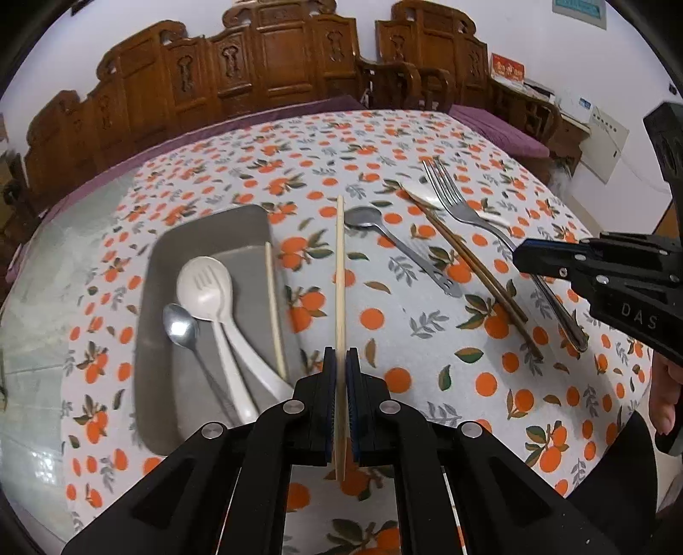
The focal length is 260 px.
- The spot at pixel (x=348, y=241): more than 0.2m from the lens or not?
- yes
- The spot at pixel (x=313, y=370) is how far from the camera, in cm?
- 19.7cm
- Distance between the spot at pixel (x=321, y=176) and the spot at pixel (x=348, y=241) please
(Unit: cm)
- 14.5cm
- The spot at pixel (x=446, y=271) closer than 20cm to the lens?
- no
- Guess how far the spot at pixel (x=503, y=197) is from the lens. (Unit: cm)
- 34.1cm
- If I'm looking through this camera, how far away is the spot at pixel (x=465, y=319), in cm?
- 21.9cm
